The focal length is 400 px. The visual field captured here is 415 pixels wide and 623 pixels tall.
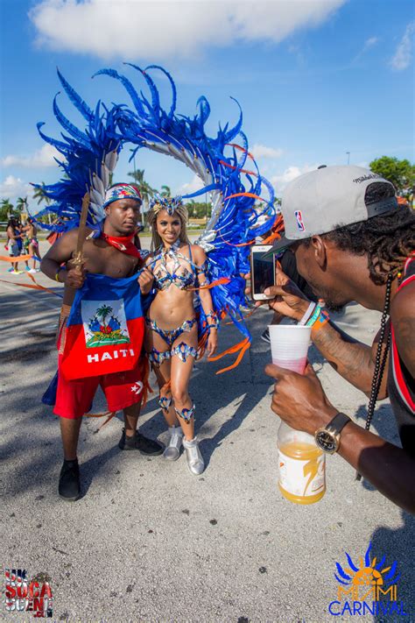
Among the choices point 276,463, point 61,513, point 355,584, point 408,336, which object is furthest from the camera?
point 276,463

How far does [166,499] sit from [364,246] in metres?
2.11

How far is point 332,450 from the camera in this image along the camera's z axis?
1542 millimetres

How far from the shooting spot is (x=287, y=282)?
2564 millimetres

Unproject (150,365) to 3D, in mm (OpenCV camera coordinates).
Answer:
(-511, 484, 3586)

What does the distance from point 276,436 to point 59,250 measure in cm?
235

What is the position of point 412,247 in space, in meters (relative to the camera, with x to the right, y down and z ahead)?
(0.77, -0.24, 1.52)

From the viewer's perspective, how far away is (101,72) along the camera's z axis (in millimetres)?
3293

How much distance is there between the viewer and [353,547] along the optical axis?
229 cm

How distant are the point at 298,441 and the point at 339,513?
0.89m

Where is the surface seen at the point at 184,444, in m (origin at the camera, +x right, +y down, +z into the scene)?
(-0.18, 1.04, 3.15)

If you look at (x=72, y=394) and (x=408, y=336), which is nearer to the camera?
(x=408, y=336)

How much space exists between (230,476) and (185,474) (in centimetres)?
35

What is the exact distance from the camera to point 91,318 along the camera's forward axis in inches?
113

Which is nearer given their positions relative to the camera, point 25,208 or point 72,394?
point 72,394

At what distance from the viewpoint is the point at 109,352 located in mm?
2922

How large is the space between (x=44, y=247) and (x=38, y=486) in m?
25.9

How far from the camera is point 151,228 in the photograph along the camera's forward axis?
3.50 metres

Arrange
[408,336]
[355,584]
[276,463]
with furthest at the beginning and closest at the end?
[276,463]
[355,584]
[408,336]

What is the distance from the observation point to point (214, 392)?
4434 millimetres

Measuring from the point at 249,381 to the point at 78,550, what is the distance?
2741 millimetres

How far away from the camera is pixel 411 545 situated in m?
2.30

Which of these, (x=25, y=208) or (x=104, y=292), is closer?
(x=104, y=292)
